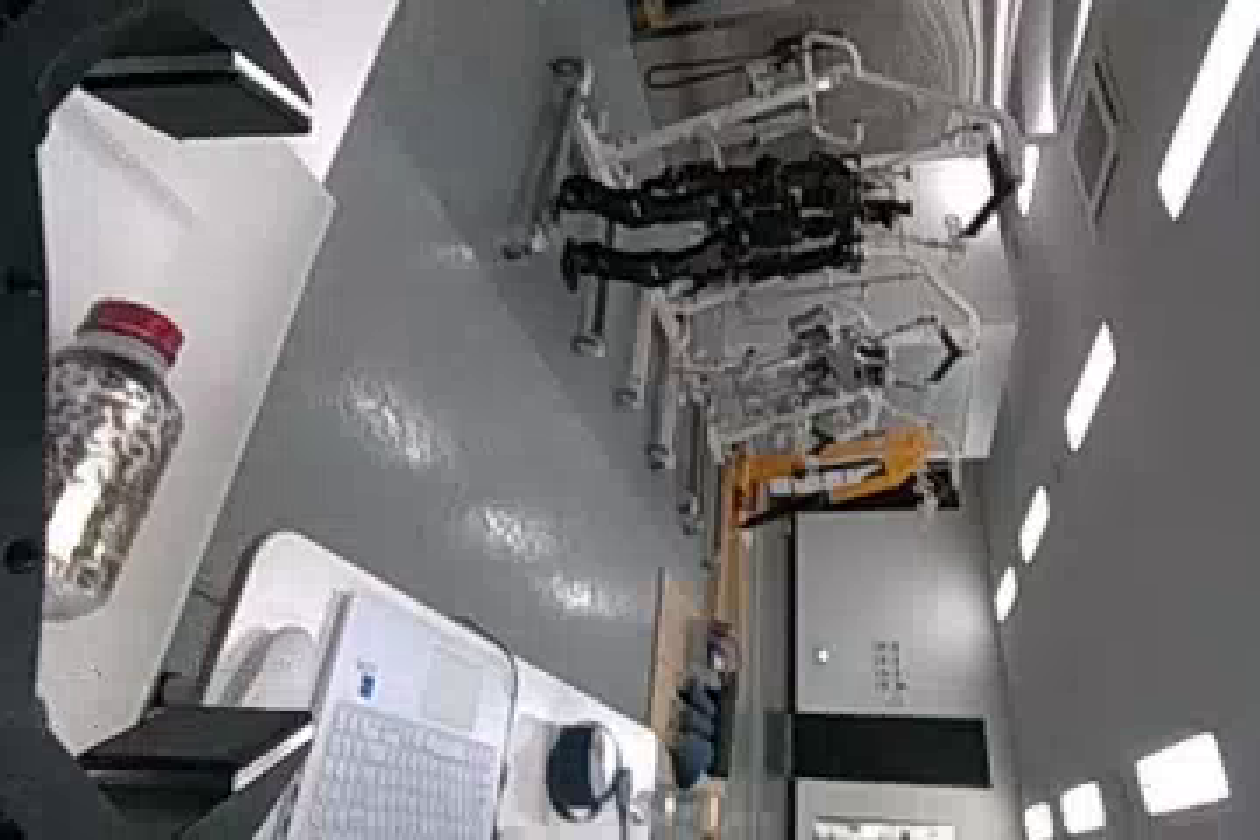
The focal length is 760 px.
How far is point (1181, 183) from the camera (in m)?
3.81
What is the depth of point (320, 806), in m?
0.64
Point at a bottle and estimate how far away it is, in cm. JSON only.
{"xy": [113, 404], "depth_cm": 31.4}
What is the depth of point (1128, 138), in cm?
462.5
